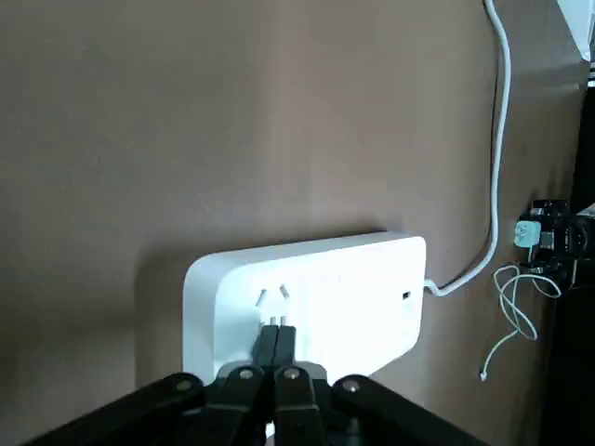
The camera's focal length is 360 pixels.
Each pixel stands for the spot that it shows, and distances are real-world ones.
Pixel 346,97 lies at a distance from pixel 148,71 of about 5.0 in.
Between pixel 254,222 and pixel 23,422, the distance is 4.6 in.
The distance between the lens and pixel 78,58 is 4.8 in.
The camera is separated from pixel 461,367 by 18.1 in.
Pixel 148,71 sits 5.5 in from the camera.
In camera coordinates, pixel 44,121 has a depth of 4.6 in.
